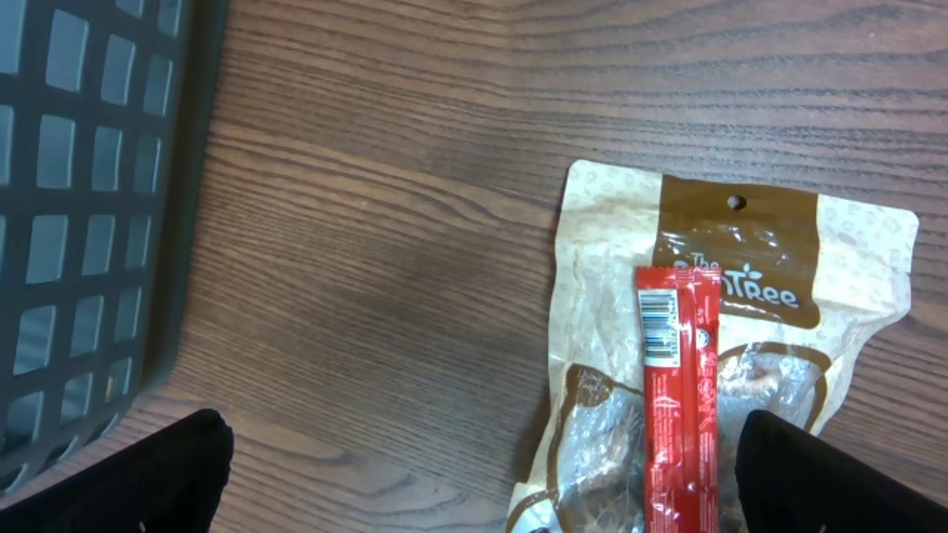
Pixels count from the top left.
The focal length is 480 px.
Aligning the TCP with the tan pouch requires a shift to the right.
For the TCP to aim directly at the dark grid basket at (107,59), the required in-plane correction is 0.14 meters to the left and 0.06 meters up.
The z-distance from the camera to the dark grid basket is 0.19 meters.
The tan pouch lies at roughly 0.21 meters from the camera.
